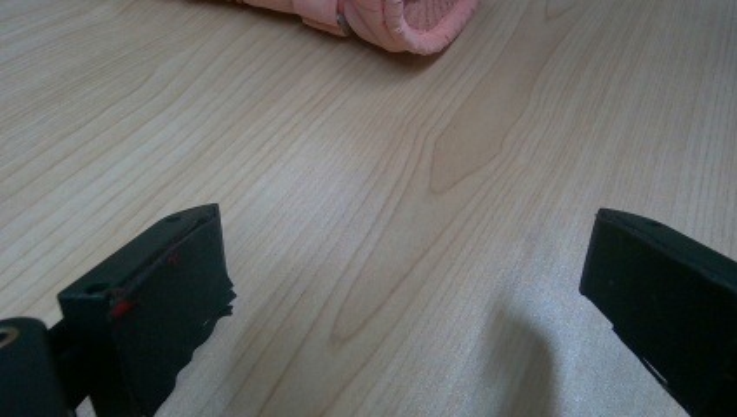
- Could you work out the distance between the spot at column 454, row 332 and the spot at column 690, row 158?
(a) 6 cm
(b) 12 cm
(c) 3 cm
- (b)
- Please compute the straight-line distance between the spot at column 42, row 70 and the spot at column 461, row 249.
(a) 9 cm
(b) 19 cm
- (b)
- Which has the lower depth value, the spot at column 690, row 158 or the spot at column 461, row 249?
(a) the spot at column 690, row 158
(b) the spot at column 461, row 249
- (b)
- Need depth of the spot at column 433, row 230 from the camera.
(a) 3 cm
(b) 24 cm
(c) 6 cm
(d) 12 cm
- (d)
- As seen in the photo, which lies farther from the camera: the spot at column 35, row 92 or the spot at column 466, row 200?
(a) the spot at column 466, row 200
(b) the spot at column 35, row 92
- (b)
- Taking 7 cm as the threshold, is the spot at column 42, row 70 beyond it from the camera?
(a) No
(b) Yes
- (b)
